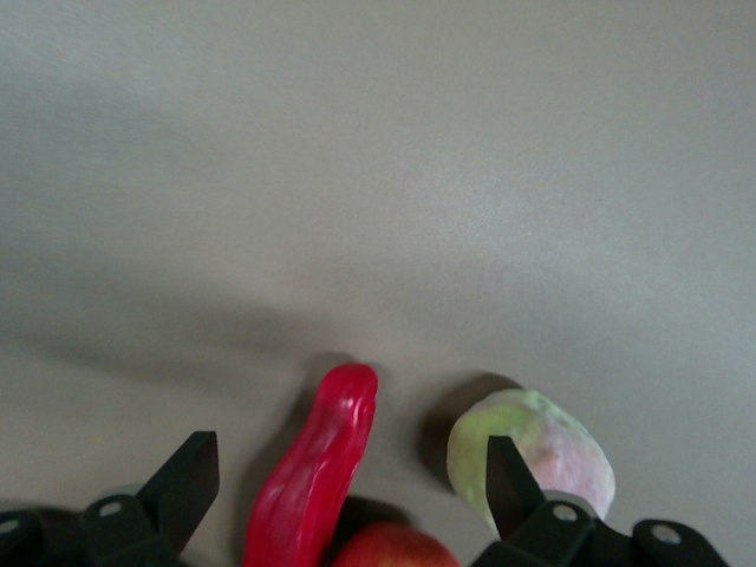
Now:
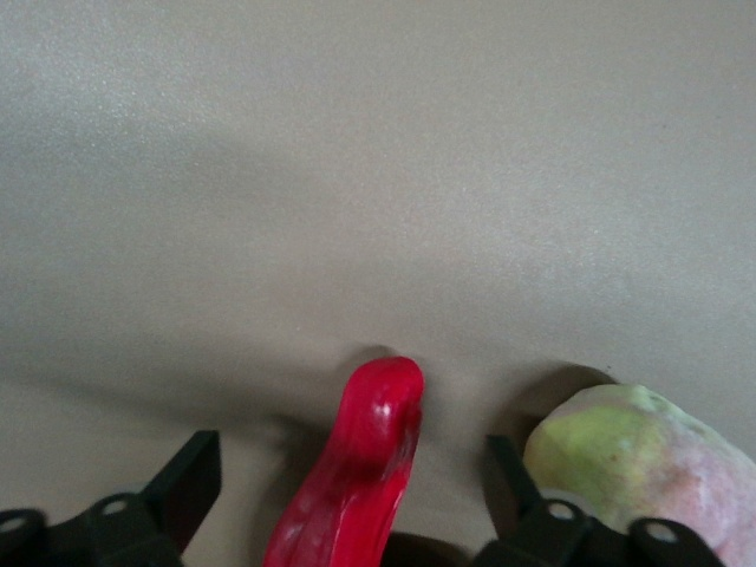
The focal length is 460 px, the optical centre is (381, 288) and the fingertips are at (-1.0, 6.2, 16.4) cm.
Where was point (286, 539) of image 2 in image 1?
[270, 495]
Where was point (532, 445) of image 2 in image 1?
[455, 432]
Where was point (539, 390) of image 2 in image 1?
[462, 391]
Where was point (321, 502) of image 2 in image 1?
[299, 468]
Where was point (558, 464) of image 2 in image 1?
[470, 446]
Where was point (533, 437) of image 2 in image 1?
[456, 426]
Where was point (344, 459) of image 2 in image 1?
[316, 438]
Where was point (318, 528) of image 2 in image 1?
[295, 487]
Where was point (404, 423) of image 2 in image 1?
[362, 413]
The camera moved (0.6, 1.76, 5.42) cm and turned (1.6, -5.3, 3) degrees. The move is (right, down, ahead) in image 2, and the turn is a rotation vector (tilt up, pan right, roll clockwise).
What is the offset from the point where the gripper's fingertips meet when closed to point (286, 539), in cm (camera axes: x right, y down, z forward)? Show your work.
Same point in image 1: (270, 495)
Lens distortion: small
Corrected for the turn = (270, 495) rotated by (-1.6, 5.3, -3) degrees = (324, 511)
Shift in x = 324 - 286 = 38 px
Pixels from centre = 324 - 381 = -57 px
Depth = (focal length * move right - pixels from centre * move ahead) / shift = (460 * 0.6 - (-57) * 5.42) / 38 = (276 - (-308.94)) / 38 = 584.94 / 38 = 15.4 cm
Right of the camera = (x - centre x) * depth / focal length = (286 - 381) * 15.4 / 460 = -3.2 cm
Down from the camera = (y - centre y) * depth / focal length = (539 - 288) * 15.4 / 460 = 8.4 cm
Offset = (right, down, depth) - fingertips = (-3.2, 8.4, 15.4) - (-1.0, 6.2, 16.4) = (-2.2, 2.2, -1.0) cm
Would closing now pinch that exact spot? no
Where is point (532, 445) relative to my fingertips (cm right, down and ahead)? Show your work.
Same point in image 1: (455, 432)
Lens distortion: small
Corrected for the turn = (455, 432) rotated by (-1.6, 5.3, -3) degrees = (508, 444)
Shift in x = 508 - 532 = -24 px
Pixels from centre = 508 - 381 = 127 px
Depth = (focal length * move right - pixels from centre * move ahead) / shift = (460 * 0.6 - 127 * 5.42) / (-24) = (276 - 688.34) / (-24) = -412.34 / (-24) = 17.2 cm
Right of the camera = (x - centre x) * depth / focal length = (532 - 381) * 17.2 / 460 = 5.6 cm
Down from the camera = (y - centre y) * depth / focal length = (445 - 288) * 17.2 / 460 = 5.9 cm
Offset = (right, down, depth) - fingertips = (5.6, 5.9, 17.2) - (-1.0, 6.2, 16.4) = (6.6, -0.3, 0.8) cm
Would closing now pinch that exact spot? no
